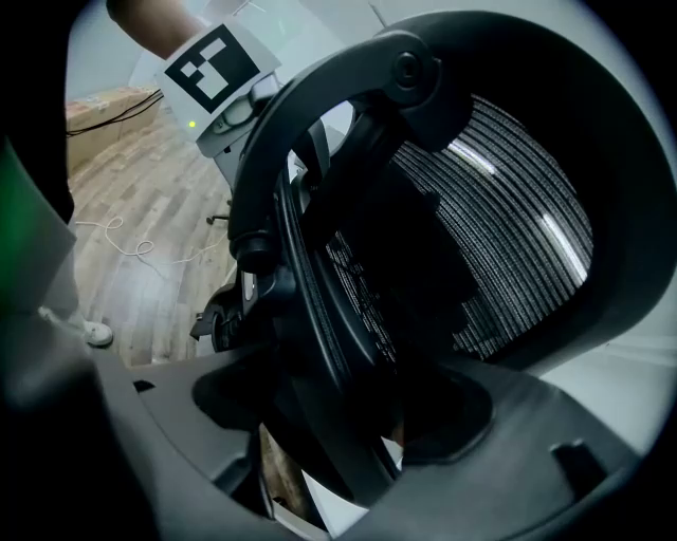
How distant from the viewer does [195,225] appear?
1013 mm

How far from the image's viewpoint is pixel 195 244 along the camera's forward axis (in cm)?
95.2

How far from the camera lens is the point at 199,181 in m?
1.22

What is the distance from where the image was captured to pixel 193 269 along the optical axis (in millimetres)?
863

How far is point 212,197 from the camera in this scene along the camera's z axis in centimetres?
128.7

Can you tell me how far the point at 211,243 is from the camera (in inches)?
42.05

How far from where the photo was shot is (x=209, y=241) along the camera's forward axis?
42.17 inches

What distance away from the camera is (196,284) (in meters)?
0.84

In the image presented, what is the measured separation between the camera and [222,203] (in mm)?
1366
